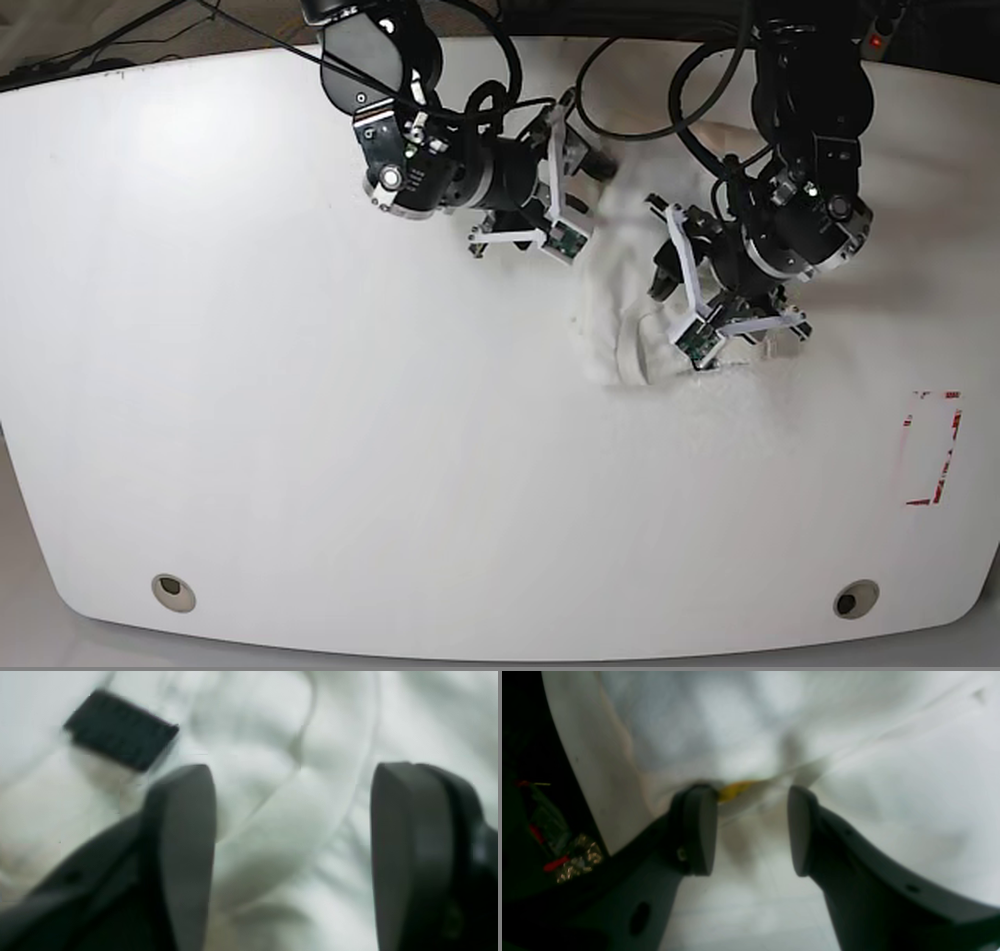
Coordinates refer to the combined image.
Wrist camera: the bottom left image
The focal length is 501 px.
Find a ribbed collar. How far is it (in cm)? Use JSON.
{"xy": [343, 701], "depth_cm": 19.8}
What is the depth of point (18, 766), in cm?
23.2
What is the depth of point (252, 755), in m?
0.206
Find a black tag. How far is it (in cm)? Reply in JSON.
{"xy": [122, 730], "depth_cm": 21.4}
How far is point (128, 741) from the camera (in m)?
0.213
